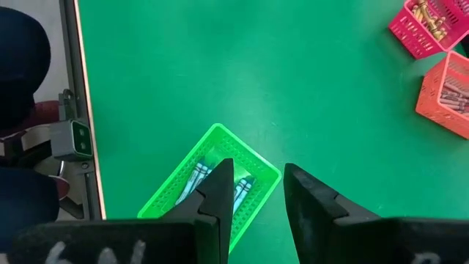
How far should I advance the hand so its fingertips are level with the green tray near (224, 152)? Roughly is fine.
0.23 m
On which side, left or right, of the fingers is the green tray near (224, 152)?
left
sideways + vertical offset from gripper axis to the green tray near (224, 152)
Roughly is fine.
left by 0.03 m, down by 0.10 m
